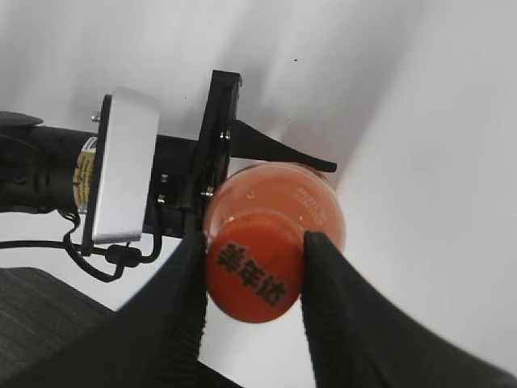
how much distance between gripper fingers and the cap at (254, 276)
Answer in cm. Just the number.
1.3
